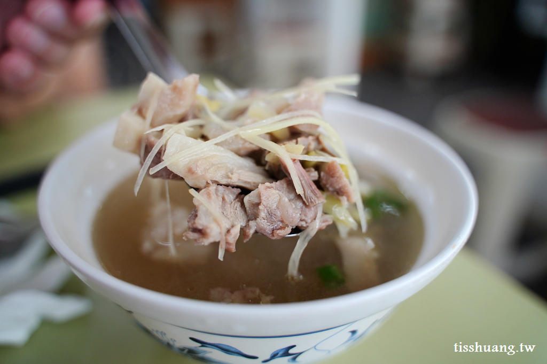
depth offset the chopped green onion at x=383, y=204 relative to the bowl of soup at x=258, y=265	4 cm
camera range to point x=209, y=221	13 cm
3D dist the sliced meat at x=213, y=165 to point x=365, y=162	9 cm
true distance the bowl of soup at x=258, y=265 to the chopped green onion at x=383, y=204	6 cm
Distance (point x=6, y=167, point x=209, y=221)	17 cm
